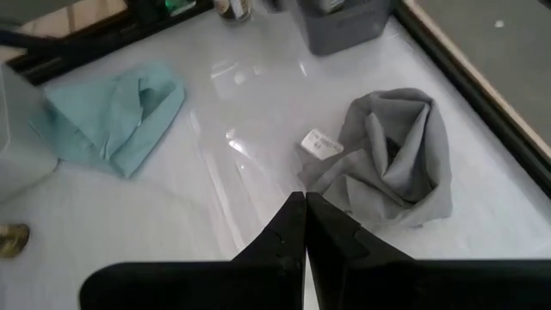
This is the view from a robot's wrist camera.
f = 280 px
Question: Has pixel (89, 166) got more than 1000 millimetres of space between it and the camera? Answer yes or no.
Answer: No

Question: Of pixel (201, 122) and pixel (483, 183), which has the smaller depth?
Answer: Pixel (483, 183)

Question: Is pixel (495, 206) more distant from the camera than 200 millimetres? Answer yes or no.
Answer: Yes

